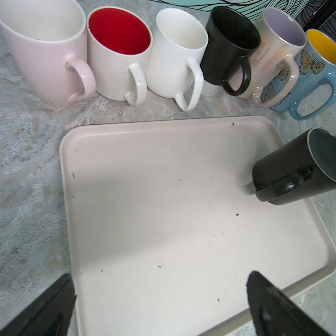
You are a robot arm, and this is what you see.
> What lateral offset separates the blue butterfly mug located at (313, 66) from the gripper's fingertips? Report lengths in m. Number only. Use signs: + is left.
-0.263
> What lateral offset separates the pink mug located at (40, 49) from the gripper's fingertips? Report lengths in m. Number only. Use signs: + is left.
0.112
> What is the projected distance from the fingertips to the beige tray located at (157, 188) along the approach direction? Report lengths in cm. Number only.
16.3
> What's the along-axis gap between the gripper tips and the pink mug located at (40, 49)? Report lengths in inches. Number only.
6.0
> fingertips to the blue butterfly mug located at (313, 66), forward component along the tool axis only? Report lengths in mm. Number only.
293
